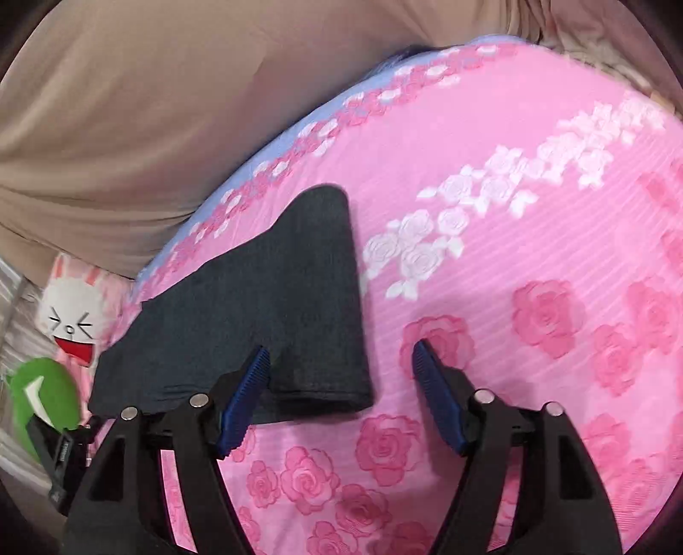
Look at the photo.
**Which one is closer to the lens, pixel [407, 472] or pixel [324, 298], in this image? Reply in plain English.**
Should be pixel [407, 472].

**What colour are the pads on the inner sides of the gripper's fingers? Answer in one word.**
Blue

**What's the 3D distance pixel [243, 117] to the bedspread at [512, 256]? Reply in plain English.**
That's roughly 451 millimetres.

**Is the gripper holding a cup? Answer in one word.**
No

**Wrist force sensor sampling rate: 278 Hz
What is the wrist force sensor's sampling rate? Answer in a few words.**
278 Hz

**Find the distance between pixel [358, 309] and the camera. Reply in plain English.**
Depth: 140 millimetres.

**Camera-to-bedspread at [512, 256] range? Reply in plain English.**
Maybe 109 millimetres.

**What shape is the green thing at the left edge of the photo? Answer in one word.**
Round

